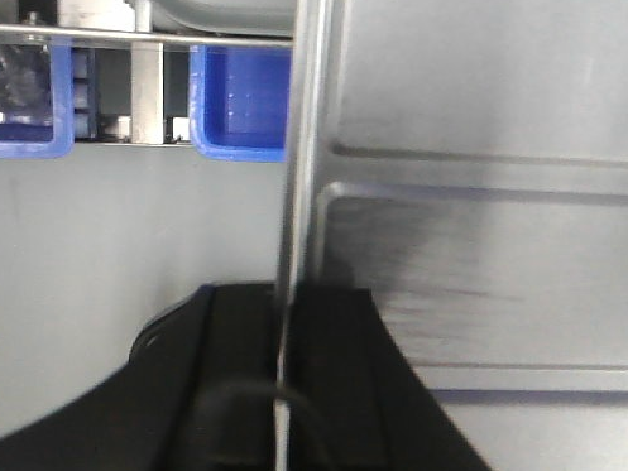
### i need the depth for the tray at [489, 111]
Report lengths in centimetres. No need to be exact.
It's roughly 13 centimetres from the lens.

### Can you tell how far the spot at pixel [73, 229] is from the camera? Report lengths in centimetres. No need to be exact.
Estimated at 92 centimetres.

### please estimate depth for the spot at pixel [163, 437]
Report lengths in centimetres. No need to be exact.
The spot at pixel [163, 437] sits about 7 centimetres away.

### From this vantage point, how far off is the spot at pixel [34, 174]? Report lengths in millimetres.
That's 931 millimetres.

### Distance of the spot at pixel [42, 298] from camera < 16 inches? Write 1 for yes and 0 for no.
0

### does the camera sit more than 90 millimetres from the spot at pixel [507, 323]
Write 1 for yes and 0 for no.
1

